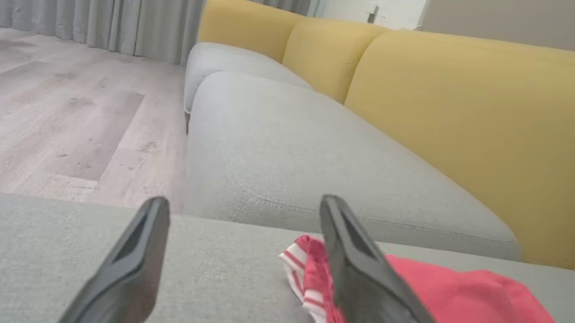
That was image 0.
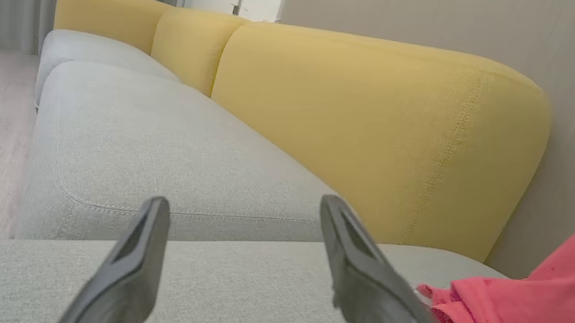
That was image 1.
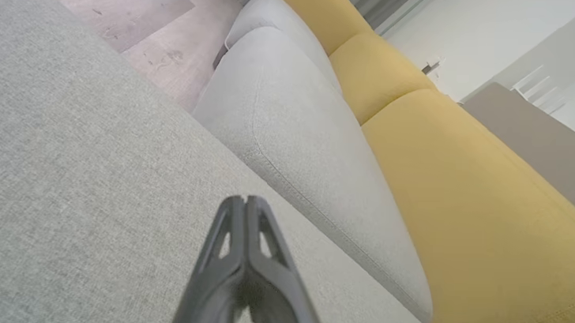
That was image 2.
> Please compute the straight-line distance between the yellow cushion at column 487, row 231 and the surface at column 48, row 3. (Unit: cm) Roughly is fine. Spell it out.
Ninety-three centimetres
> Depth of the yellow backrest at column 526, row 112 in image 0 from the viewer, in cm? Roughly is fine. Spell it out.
Eighty-four centimetres
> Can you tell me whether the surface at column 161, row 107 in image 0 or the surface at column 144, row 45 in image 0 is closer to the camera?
The surface at column 161, row 107 in image 0
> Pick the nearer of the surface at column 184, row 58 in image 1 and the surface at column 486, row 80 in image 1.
The surface at column 486, row 80 in image 1
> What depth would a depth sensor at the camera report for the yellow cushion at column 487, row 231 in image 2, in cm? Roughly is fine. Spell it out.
Ninety-one centimetres
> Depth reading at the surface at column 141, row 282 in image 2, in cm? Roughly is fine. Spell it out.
Eighteen centimetres
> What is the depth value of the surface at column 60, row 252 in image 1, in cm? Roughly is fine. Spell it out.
Twenty-nine centimetres
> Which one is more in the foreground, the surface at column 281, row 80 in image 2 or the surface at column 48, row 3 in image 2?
The surface at column 48, row 3 in image 2
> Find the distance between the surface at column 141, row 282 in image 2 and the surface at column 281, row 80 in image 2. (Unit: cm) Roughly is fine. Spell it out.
Seventy-seven centimetres
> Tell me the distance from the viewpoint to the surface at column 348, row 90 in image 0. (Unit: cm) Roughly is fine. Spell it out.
One hundred seventy-one centimetres
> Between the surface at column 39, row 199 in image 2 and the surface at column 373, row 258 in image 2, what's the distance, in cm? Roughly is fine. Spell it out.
Sixty centimetres
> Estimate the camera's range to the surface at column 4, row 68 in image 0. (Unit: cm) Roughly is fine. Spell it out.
One hundred ninety centimetres
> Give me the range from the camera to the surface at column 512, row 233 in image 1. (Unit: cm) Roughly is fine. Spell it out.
Eighty-six centimetres
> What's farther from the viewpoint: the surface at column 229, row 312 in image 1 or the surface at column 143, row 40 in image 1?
The surface at column 143, row 40 in image 1
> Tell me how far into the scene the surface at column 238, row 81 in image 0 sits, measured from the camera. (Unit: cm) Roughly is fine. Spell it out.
One hundred twenty-seven centimetres
